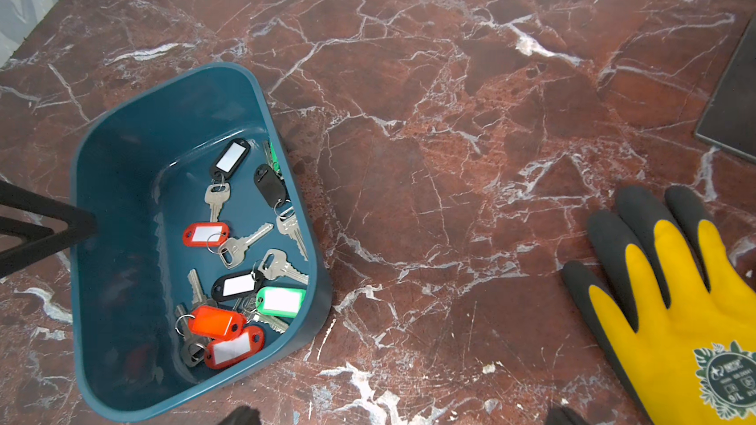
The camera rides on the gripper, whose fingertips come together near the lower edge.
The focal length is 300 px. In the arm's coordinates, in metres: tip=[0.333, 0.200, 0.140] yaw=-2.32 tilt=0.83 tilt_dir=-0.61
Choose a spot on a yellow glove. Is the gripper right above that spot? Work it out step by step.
Yellow glove: at (730, 389)
Spot straight below the gripper: (431, 391)
Gap right in the image ≈ 0.174 m
Gap up in the image ≈ 0.005 m
Image right, in the arm's axes = (cos(yaw), sin(yaw)) = (cos(-2.32), sin(-2.32)) = (-0.681, -0.732)
Image up, in the arm's axes = (-sin(yaw), cos(yaw)) = (0.732, -0.681)
Move = gap right × image right + gap up × image up = 0.174 × (-0.681, -0.732) + 0.005 × (0.732, -0.681) = (-0.115, -0.131) m
Goal = tip + move = (0.333, 0.200) + (-0.115, -0.131) = (0.218, 0.069) m
Distance to move = √((-0.115)² + (-0.131)²) = 0.174 m
Lined up (within 0.02 m)? 0.174 ≥ 0.02, so no
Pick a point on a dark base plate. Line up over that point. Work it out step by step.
Dark base plate: at (751, 120)
Spot straight below the gripper: (431, 391)
Gap right in the image ≈ 0.269 m
Gap up in the image ≈ 0.194 m
Image right, in the arm's axes = (cos(yaw), sin(yaw)) = (cos(-2.32), sin(-2.32)) = (-0.681, -0.732)
Image up, in the arm's axes = (-sin(yaw), cos(yaw)) = (0.732, -0.681)
Move = gap right × image right + gap up × image up = 0.269 × (-0.681, -0.732) + 0.194 × (0.732, -0.681) = (-0.041, -0.329) m
Goal = tip + move = (0.333, 0.200) + (-0.041, -0.329) = (0.292, -0.129) m
Distance to move = √((-0.041)² + (-0.329)²) = 0.332 m
Lined up before moving (within 0.02 m)? 0.332 ≥ 0.02, so no
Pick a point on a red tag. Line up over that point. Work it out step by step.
Red tag: at (225, 352)
Spot straight below the gripper: (431, 391)
Gap right in the image ≈ -0.163 m
Gap up in the image ≈ 0.026 m
Image right, in the arm's axes = (cos(yaw), sin(yaw)) = (cos(-2.32), sin(-2.32)) = (-0.681, -0.732)
Image up, in the arm's axes = (-sin(yaw), cos(yaw)) = (0.732, -0.681)
Move = gap right × image right + gap up × image up = -0.163 × (-0.681, -0.732) + 0.026 × (0.732, -0.681) = (0.130, 0.102) m
Goal = tip + move = (0.333, 0.200) + (0.130, 0.102) = (0.463, 0.302) m
Distance to move = √(0.130² + 0.102²) = 0.165 m
Lined up before moving (within 0.02 m)? 0.165 ≥ 0.02, so no
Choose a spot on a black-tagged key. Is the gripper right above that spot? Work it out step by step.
Black-tagged key: at (270, 185)
Spot straight below the gripper: (431, 391)
Gap right in the image ≈ -0.146 m
Gap up in the image ≈ 0.166 m
Image right, in the arm's axes = (cos(yaw), sin(yaw)) = (cos(-2.32), sin(-2.32)) = (-0.681, -0.732)
Image up, in the arm's axes = (-sin(yaw), cos(yaw)) = (0.732, -0.681)
Move = gap right × image right + gap up × image up = -0.146 × (-0.681, -0.732) + 0.166 × (0.732, -0.681) = (0.221, -0.006) m
Goal = tip + move = (0.333, 0.200) + (0.221, -0.006) = (0.554, 0.194) m
Distance to move = √(0.221² + (-0.006)²) = 0.221 m
Lined up (within 0.02 m)? 0.221 ≥ 0.02, so no
